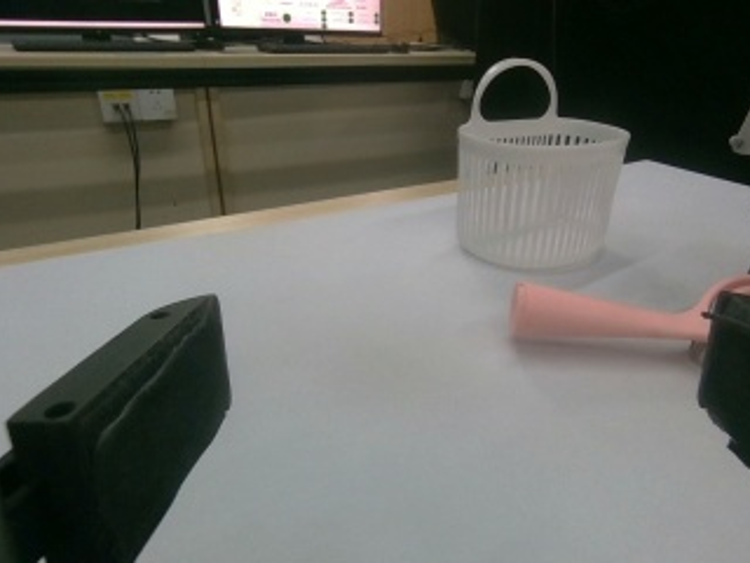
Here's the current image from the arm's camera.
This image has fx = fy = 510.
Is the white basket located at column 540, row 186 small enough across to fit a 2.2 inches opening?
No.
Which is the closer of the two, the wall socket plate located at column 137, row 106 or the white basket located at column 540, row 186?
white basket
